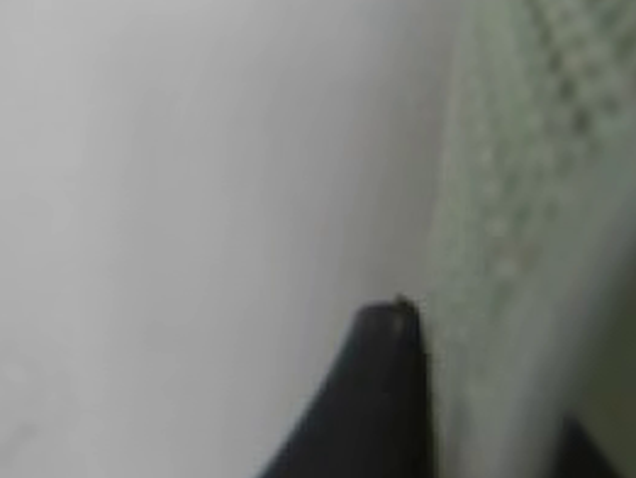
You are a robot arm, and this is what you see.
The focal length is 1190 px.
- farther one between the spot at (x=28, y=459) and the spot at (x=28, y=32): the spot at (x=28, y=459)
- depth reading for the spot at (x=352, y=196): 9.1 inches
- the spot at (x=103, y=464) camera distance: 10.1 inches
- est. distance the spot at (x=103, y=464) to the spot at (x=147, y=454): 0.4 inches
